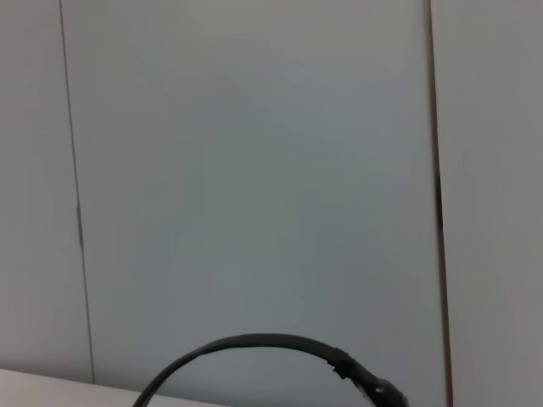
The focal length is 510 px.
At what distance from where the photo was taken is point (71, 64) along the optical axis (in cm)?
55.6

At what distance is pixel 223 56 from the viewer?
0.472m

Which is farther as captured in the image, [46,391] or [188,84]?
[46,391]

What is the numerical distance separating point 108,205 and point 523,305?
40.6 centimetres

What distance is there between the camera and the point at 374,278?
424 mm

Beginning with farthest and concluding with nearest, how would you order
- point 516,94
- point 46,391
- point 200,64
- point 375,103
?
point 46,391 → point 200,64 → point 375,103 → point 516,94

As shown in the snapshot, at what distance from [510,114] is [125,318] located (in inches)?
16.54

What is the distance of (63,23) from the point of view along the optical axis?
557mm

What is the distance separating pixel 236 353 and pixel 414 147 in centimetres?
25.4

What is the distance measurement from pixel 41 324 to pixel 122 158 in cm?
23.4

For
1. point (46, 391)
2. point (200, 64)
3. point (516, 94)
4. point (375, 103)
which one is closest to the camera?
point (516, 94)

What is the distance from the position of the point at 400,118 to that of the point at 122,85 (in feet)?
0.945

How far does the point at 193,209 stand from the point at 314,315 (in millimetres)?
155

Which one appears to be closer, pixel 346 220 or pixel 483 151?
pixel 483 151

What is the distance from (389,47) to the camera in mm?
404

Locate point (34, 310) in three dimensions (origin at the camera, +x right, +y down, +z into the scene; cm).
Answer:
(-28.7, 12.6, 61.4)

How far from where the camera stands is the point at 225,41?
47.0cm

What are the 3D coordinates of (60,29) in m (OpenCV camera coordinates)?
(-0.233, -0.189, 0.559)

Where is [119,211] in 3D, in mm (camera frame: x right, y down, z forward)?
(-167, 7, 546)

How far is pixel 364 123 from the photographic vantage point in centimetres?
41.7

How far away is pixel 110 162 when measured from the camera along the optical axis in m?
0.545

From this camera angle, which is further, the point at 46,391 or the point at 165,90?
the point at 46,391

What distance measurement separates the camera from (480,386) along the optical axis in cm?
39.4
